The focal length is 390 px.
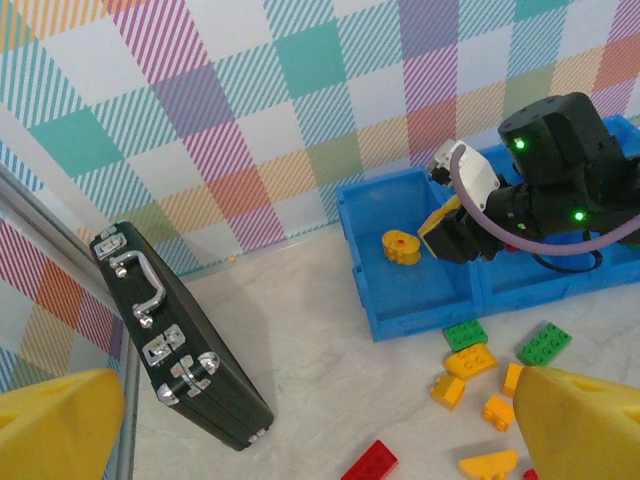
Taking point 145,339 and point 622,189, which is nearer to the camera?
point 622,189

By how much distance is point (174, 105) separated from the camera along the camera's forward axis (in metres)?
0.546

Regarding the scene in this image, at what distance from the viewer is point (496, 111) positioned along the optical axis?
2.247 ft

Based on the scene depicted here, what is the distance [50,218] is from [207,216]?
240mm

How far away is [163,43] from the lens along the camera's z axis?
0.490 meters

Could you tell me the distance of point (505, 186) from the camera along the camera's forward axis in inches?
17.56

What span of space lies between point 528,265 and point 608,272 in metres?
0.111

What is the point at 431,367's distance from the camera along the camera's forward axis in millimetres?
534

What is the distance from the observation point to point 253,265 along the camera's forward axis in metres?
0.732

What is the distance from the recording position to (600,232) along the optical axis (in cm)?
32.5

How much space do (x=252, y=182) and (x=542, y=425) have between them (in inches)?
24.38

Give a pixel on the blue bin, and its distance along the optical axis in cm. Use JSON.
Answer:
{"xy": [420, 300], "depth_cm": 60.1}

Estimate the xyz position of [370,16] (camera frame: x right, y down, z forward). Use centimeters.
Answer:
(7.6, -30.4, 52.7)

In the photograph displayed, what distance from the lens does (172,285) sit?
48.1 cm

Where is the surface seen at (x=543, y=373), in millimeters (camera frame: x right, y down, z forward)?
(49, 28, 83)

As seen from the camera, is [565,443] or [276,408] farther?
[276,408]

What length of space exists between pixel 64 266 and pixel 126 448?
0.305m

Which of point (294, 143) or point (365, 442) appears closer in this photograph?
point (365, 442)
